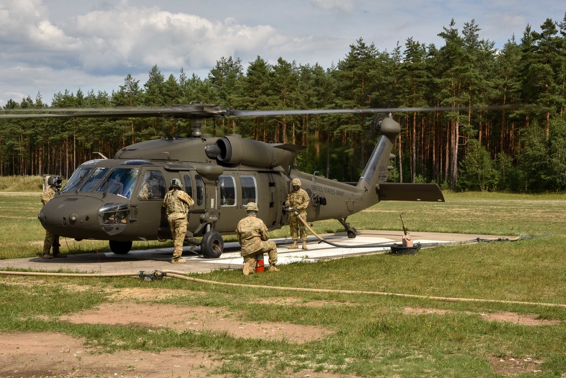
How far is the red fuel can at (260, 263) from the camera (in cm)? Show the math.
Endpoints: (259, 254), (260, 272)
Physical size ≈ 37.6 cm
Apparent size = √((260 − 259)² + (272 − 254)²) = 18 px
Focal length ≈ 660 px
Distance from the camera = focal length × physical size ÷ apparent size = 660 × 37.6 ÷ 18 = 1378.7 cm
